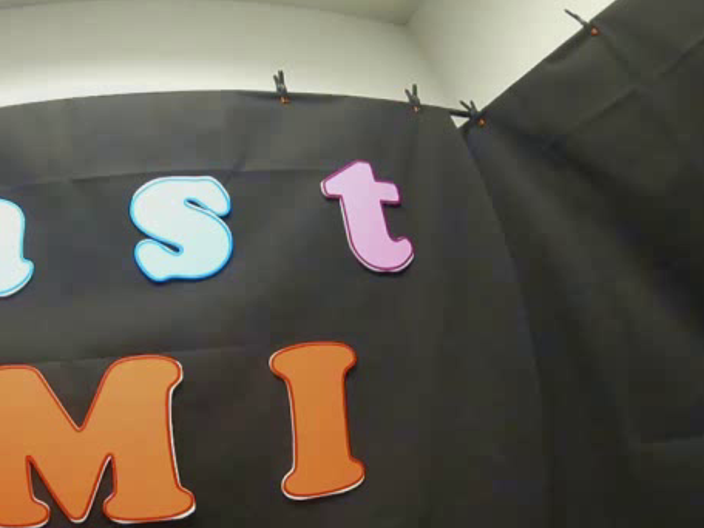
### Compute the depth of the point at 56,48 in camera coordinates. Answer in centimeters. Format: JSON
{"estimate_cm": 132.0}

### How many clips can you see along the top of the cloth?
I can see four clips.

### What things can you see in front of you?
Cut-out letters, black cloth, clips, pale walls

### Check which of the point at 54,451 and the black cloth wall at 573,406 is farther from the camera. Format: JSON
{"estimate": "black cloth wall at 573,406"}

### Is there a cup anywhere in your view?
No, there is no cup in view.

